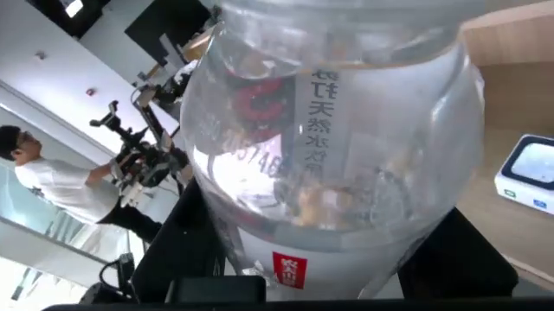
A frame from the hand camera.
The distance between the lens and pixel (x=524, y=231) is 0.48m.
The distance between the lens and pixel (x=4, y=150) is 2.05m.
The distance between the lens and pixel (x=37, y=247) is 2.23m.
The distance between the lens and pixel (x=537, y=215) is 0.48m.
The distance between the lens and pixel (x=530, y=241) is 0.47m.
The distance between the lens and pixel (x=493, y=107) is 0.66m.
